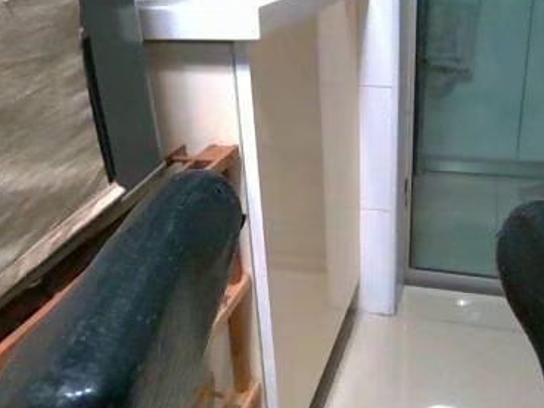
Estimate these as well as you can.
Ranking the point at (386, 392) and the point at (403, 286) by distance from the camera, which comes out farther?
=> the point at (403, 286)
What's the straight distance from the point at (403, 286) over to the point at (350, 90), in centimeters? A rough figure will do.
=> 55 centimeters
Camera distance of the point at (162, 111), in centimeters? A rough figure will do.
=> 71 centimeters
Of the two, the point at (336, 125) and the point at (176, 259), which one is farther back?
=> the point at (336, 125)
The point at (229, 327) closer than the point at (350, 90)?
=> yes
